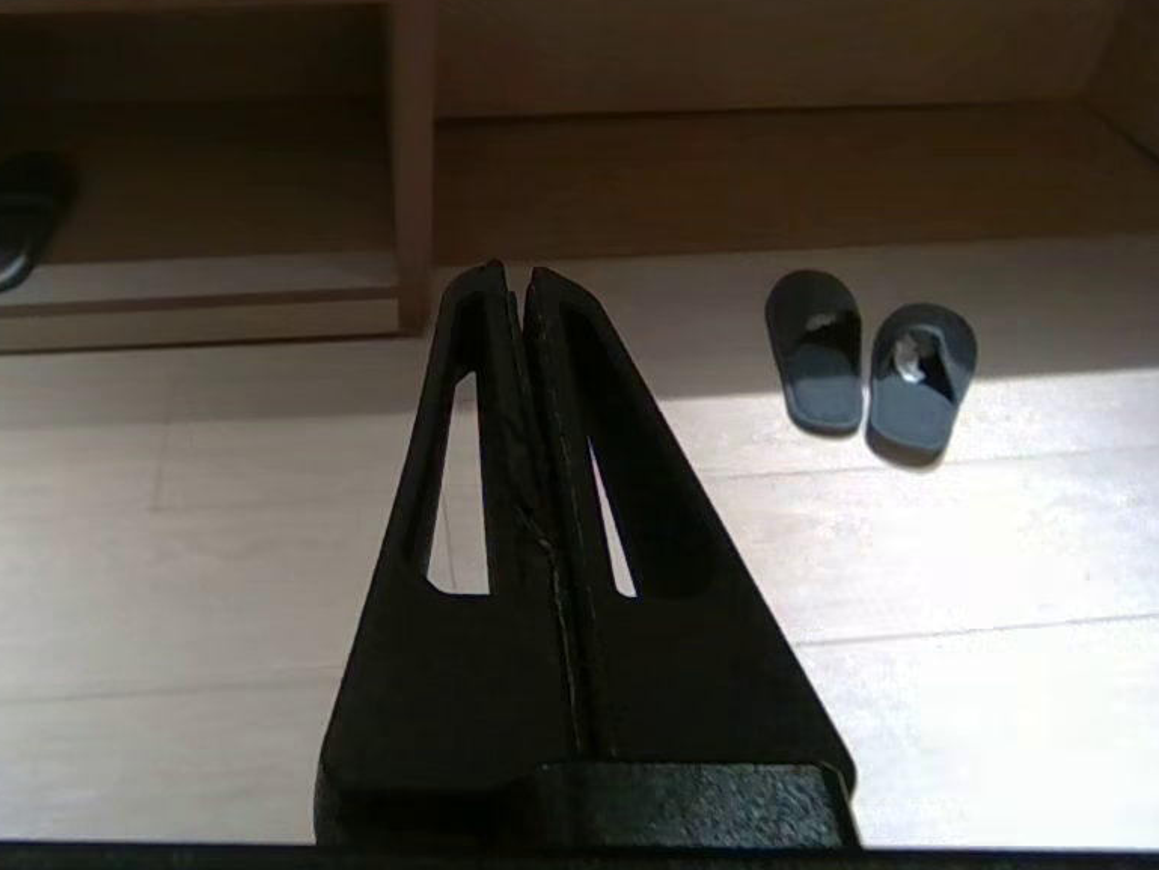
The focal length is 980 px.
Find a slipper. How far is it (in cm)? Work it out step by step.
Position in the image: (810, 302)
Edges: (773, 352), (859, 352)
Size in the image = 859 - 773 = 86 px
True size ≈ 9.8 cm
Distance from the camera = focal length · true size / size in the image = 980 · 9.8 / 86 = 111.7 cm
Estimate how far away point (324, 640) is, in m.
0.857
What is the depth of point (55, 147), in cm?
135.4
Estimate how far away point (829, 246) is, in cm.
131.9
